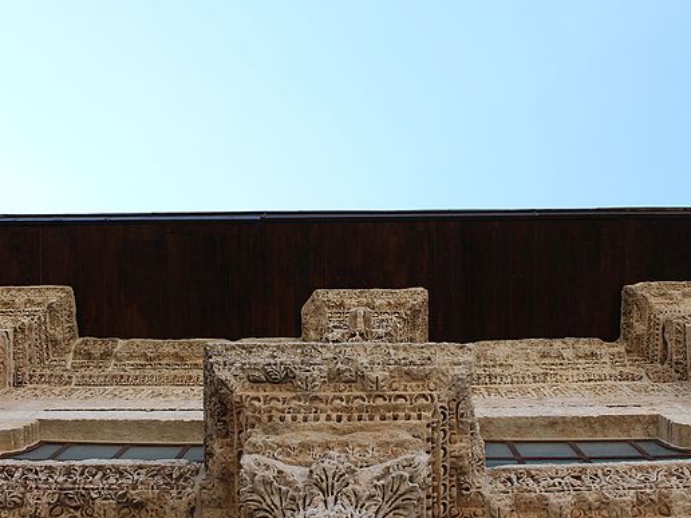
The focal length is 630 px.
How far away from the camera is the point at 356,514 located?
287cm

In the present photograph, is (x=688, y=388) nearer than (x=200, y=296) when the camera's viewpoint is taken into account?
Yes

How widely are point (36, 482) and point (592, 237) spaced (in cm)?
595

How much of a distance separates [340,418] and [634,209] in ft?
16.4

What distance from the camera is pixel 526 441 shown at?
209 inches

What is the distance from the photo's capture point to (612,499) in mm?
3604

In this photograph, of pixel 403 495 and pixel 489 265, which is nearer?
pixel 403 495

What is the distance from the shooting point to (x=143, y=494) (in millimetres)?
3861

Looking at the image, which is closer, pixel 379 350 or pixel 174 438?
pixel 379 350

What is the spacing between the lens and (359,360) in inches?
149

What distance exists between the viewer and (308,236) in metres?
7.28

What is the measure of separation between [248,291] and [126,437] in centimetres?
240

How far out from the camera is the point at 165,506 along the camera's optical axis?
383 cm

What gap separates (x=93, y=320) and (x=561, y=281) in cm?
564

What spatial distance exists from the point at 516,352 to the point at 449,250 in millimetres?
1393

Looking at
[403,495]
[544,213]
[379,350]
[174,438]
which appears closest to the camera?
[403,495]

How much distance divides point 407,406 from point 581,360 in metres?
3.99

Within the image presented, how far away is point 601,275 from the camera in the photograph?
7.34 meters

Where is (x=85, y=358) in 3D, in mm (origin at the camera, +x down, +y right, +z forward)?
(1144, -2989, 7395)

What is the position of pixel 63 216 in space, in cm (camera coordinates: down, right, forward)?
(-49, -321, 736)

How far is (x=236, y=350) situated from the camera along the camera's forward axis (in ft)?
13.1

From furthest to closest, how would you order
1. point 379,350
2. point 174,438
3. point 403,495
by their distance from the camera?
point 174,438 → point 379,350 → point 403,495

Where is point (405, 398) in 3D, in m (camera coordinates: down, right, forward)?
(0.82, 0.35, 3.68)
